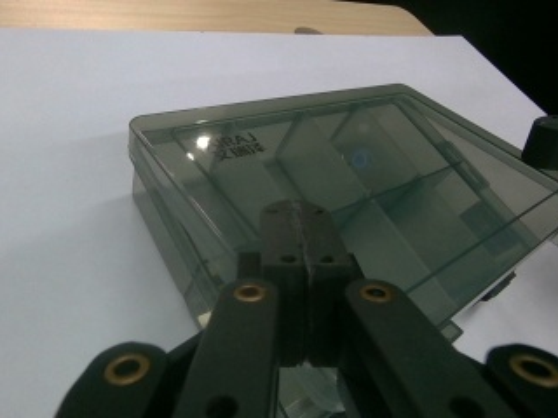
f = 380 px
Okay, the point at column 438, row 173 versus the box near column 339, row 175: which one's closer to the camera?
box near column 339, row 175
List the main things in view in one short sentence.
A translucent compartment box, a white surface, a light wooden surface behind it and a black gripper are in view.
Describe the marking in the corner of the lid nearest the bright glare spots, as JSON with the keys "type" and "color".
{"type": "printed lettering", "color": "black"}
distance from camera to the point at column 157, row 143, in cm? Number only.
15.5
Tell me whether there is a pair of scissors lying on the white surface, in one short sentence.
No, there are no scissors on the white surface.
